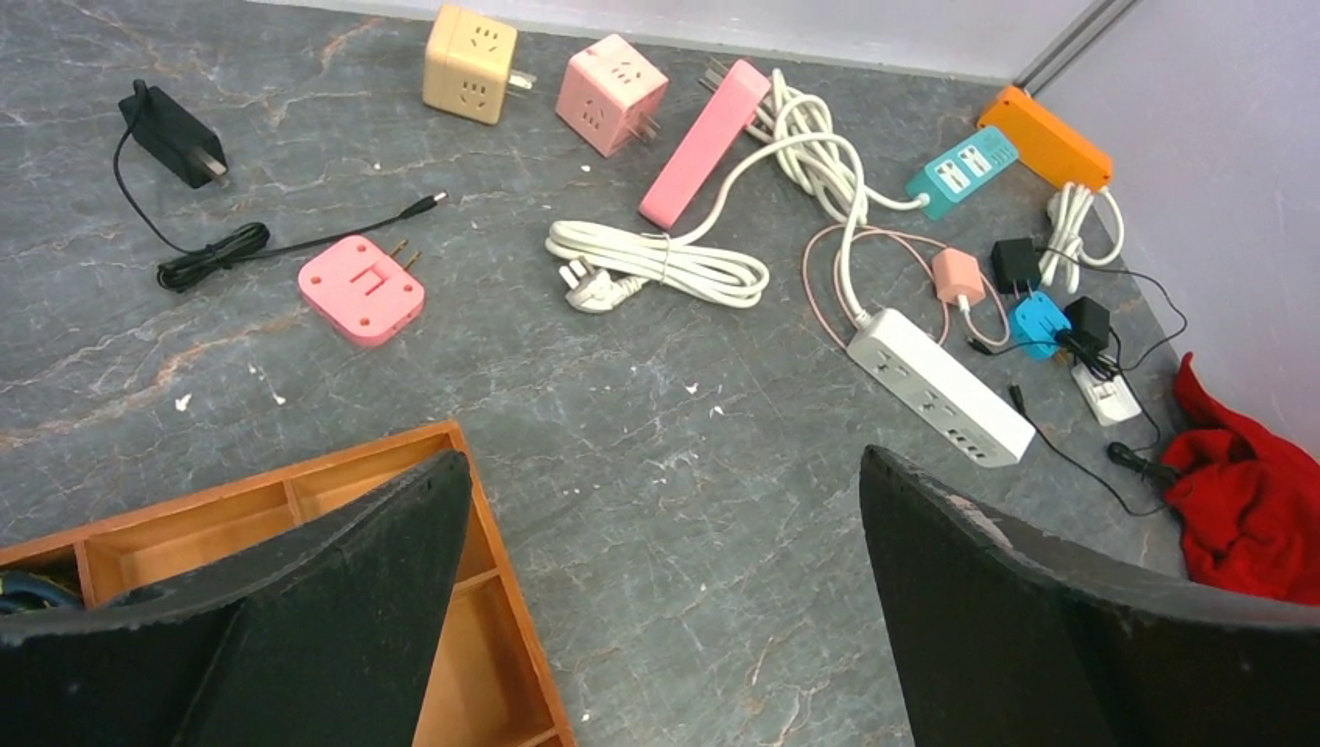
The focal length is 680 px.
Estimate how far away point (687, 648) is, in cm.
41.9
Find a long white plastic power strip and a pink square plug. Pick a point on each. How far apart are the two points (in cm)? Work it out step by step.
Long white plastic power strip: pixel (900, 357), depth ~ 51.9 cm
Pink square plug: pixel (365, 291), depth ~ 42.1 cm
Difference across the image ~ 37.1 cm
Depth difference = 51.9 - 42.1 = 9.8 cm
Straight-line distance = sqrt(difference across the image**2 + depth difference**2) = sqrt(37.1**2 + 9.8**2) = 38.4 cm
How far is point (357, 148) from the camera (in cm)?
47.9
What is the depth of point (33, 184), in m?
0.393
